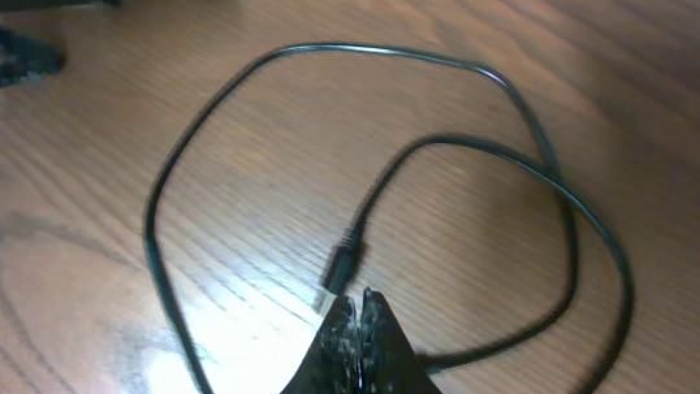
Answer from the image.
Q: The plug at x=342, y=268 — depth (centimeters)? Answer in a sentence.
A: Relative to the camera, the plug at x=342, y=268 sits at a depth of 20.9 centimeters.
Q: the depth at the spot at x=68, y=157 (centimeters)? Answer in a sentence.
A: The z-distance from the camera to the spot at x=68, y=157 is 24.0 centimeters.
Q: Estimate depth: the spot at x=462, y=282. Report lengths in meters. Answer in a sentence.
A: Along the camera's viewing axis, the spot at x=462, y=282 is 0.201 meters out.
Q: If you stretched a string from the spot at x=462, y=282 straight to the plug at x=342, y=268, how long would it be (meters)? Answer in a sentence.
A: As the crow flies, the spot at x=462, y=282 to the plug at x=342, y=268 is 0.058 meters.
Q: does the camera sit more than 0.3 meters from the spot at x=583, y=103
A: No
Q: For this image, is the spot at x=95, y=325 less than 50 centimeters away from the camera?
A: Yes
